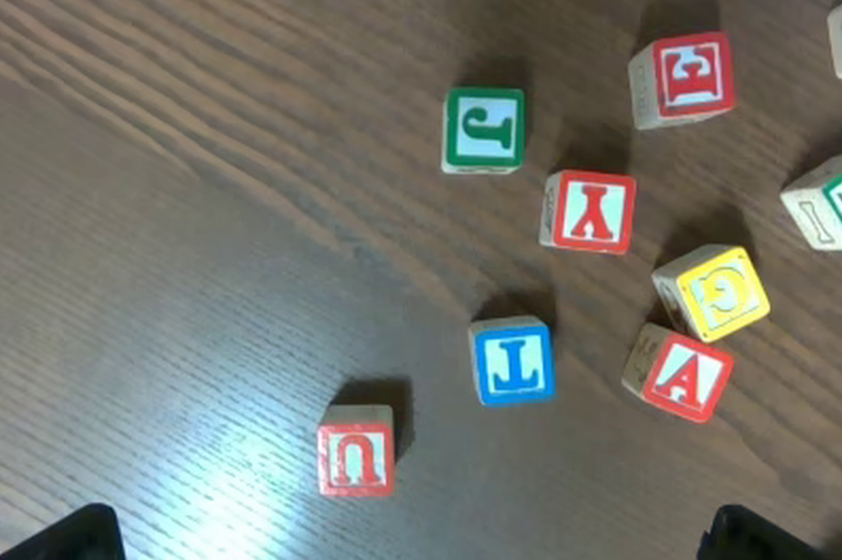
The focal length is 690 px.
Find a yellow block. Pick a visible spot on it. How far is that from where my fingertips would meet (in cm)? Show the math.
Where the fingertips would meet: at (401, 545), depth ≈ 9.5 cm
Yellow block: at (726, 300), depth ≈ 27.4 cm
Forward = object depth - fingertip depth = 27.4 - 9.5 = 17.9 cm
Right of the fingertips ≈ 12.8 cm
Down from the fingertips ≈ -3.4 cm
Distance = √(forward² + right² + down²) = √(17.9² + 12.8² + (-3.4)²) = 22.3 cm
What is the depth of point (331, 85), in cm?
29.6
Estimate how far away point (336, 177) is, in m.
0.299
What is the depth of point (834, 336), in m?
0.306
